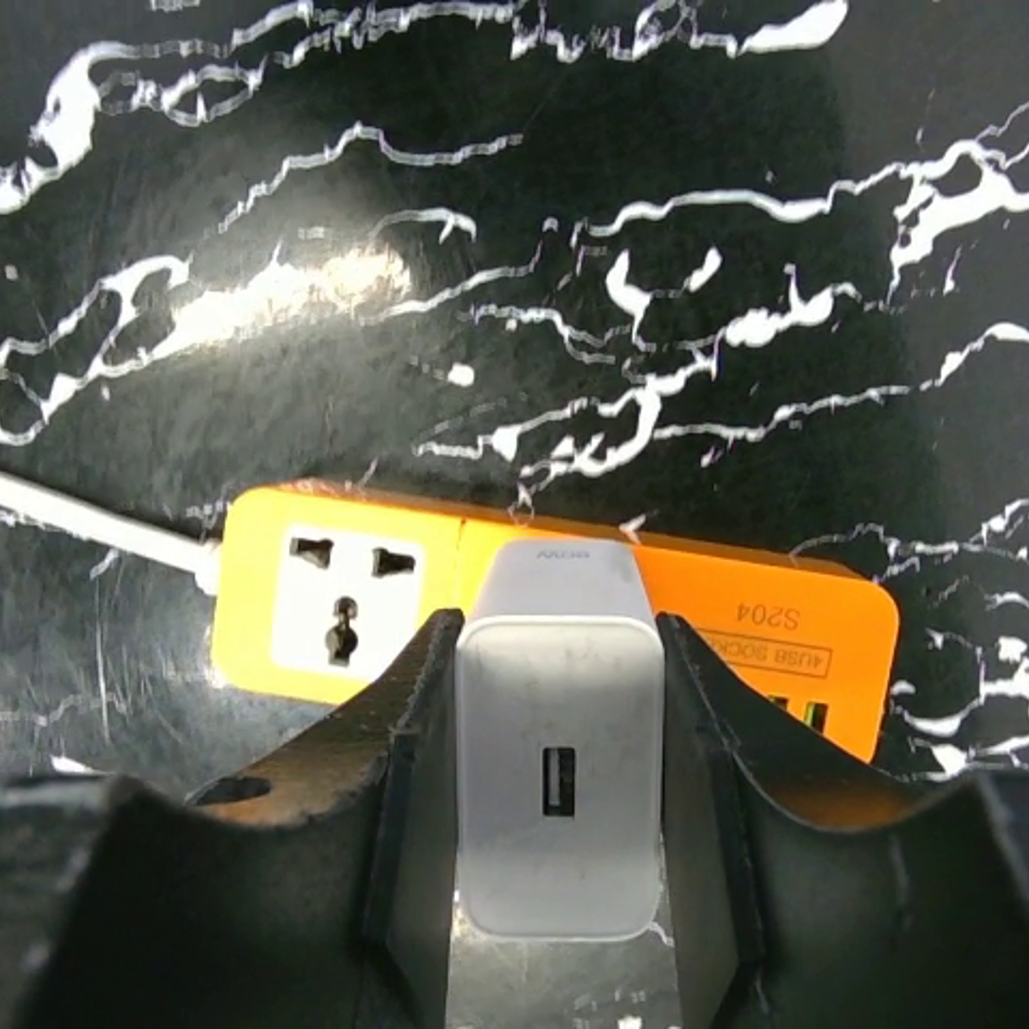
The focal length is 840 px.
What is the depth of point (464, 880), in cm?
12.7
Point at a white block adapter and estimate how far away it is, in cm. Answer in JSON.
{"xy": [560, 652], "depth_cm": 12.3}
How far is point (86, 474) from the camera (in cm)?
22.6
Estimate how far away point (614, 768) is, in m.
0.125
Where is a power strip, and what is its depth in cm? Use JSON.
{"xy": [333, 573], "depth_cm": 19.5}
